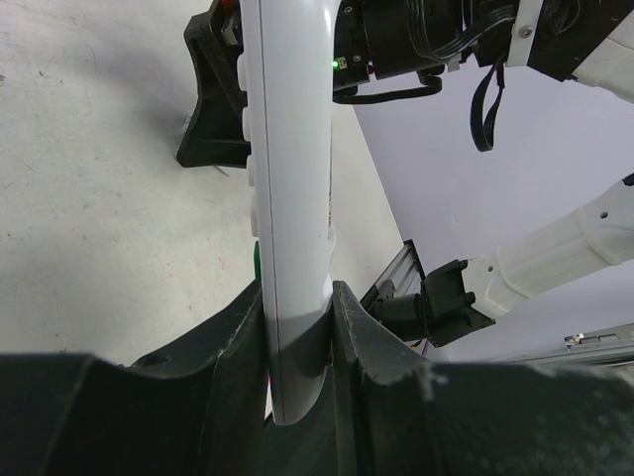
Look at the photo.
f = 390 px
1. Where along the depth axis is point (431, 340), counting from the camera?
Approx. 0.491 m.
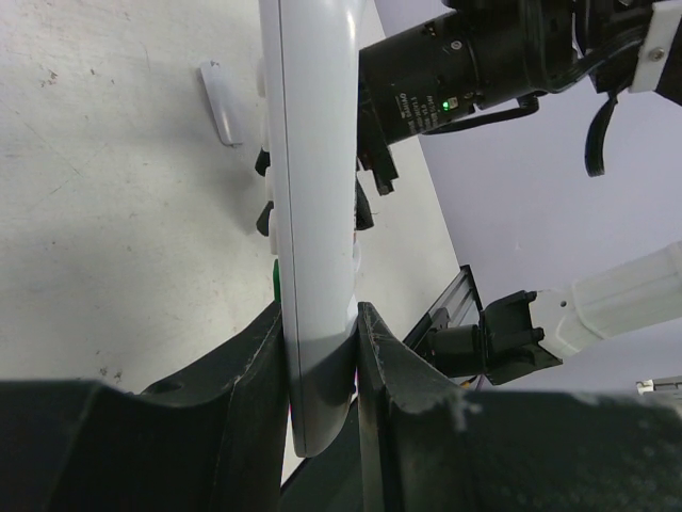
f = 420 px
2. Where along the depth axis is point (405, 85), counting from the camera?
Approx. 0.221 m.
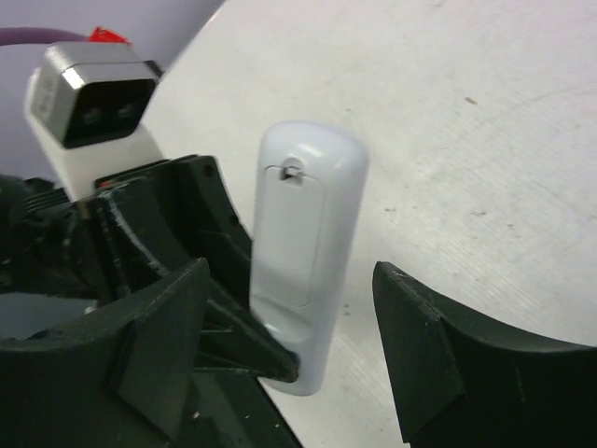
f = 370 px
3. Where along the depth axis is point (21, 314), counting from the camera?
Approx. 0.517 m.
